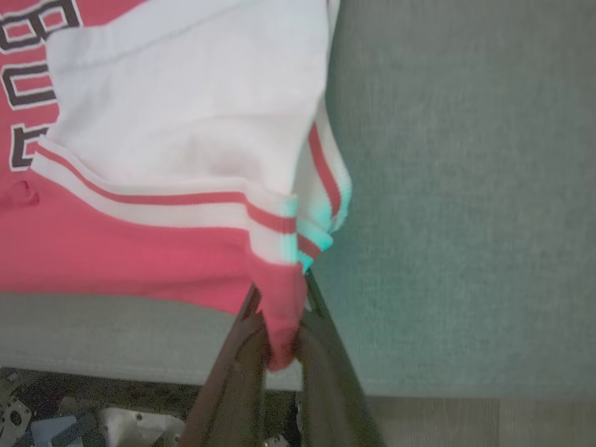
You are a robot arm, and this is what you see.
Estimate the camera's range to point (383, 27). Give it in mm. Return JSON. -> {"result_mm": 139}
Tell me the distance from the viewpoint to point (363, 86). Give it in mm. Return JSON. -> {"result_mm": 141}
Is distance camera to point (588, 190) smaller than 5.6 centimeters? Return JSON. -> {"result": false}
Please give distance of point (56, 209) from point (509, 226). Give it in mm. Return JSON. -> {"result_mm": 215}
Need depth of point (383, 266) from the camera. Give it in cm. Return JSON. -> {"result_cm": 15}
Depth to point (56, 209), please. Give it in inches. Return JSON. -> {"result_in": 6}
